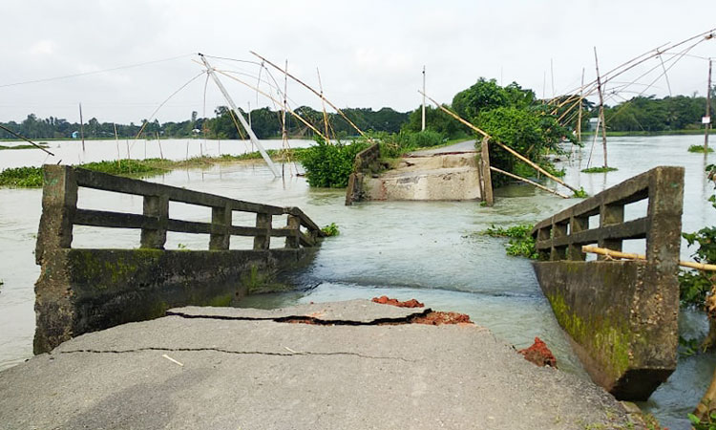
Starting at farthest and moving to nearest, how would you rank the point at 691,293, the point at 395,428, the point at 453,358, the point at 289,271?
1. the point at 289,271
2. the point at 691,293
3. the point at 453,358
4. the point at 395,428

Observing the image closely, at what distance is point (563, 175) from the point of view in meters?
26.2

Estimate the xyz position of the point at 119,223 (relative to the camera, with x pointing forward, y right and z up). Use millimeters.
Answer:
(4906, -2006, -68)

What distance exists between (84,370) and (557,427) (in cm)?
296

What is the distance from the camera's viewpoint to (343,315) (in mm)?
5035

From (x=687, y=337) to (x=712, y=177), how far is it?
63.2 inches

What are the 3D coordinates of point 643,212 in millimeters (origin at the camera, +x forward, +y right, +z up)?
(14133, 6936, 58)

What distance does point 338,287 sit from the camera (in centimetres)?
816

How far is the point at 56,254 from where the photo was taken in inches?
170

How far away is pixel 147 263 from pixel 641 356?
3.96 metres

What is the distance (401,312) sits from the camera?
5.09 metres

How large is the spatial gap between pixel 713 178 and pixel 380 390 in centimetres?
410

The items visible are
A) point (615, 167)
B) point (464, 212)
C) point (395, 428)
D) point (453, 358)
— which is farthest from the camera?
point (615, 167)

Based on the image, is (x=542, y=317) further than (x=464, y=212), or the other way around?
(x=464, y=212)

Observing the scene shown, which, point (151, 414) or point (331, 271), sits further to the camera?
point (331, 271)

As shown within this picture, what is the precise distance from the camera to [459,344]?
4.25 m

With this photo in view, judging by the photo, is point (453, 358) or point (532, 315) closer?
point (453, 358)

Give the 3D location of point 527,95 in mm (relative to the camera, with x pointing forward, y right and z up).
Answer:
(33156, 9644, 6819)

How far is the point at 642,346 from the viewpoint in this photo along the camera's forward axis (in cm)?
362

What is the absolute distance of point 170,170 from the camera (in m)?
35.8

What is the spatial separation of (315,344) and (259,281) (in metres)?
3.65

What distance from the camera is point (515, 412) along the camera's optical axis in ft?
10.4

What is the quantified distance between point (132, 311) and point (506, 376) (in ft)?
10.4
